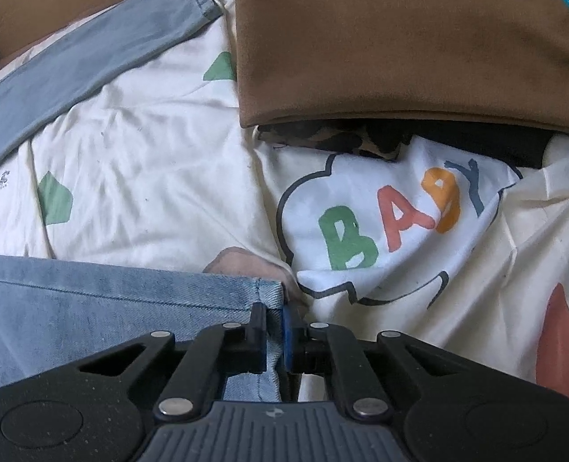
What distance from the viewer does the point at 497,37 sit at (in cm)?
15.0

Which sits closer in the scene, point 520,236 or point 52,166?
point 520,236

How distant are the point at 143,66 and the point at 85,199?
0.16 metres

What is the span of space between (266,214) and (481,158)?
15.2cm

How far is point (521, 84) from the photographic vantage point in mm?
152

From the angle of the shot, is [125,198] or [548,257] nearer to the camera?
[548,257]

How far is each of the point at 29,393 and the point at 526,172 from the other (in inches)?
10.71

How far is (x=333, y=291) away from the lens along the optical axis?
160 mm

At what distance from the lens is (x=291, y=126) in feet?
0.65

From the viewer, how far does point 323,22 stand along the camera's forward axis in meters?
0.17

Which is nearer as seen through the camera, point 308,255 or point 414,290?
point 414,290

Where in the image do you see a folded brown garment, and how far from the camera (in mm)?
[404, 33], 163 mm

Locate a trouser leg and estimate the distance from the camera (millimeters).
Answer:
(101, 309), 194 millimeters

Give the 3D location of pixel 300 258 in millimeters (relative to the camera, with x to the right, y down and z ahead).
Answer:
(9, 16, 190)

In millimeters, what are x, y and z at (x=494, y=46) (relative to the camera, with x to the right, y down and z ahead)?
(132, -115, 152)

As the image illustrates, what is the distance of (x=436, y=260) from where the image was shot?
17.0cm

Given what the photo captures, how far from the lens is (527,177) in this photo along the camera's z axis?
17.4cm

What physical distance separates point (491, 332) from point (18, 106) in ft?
1.89

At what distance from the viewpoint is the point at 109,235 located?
8.65 inches
